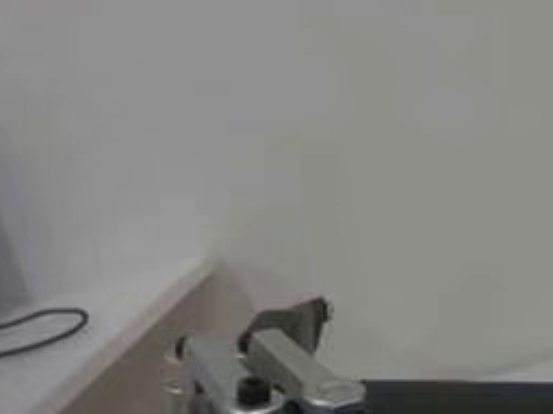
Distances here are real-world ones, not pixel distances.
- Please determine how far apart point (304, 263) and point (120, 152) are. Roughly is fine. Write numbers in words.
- two hundred twenty-five millimetres
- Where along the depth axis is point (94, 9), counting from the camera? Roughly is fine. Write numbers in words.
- seven hundred sixty-nine millimetres
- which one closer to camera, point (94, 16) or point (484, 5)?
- point (484, 5)
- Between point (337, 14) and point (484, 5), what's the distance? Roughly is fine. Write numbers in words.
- one hundred forty-four millimetres
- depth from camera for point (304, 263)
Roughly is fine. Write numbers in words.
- seven hundred sixty-six millimetres
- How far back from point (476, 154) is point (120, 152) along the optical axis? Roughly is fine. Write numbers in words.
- one hundred nineteen millimetres
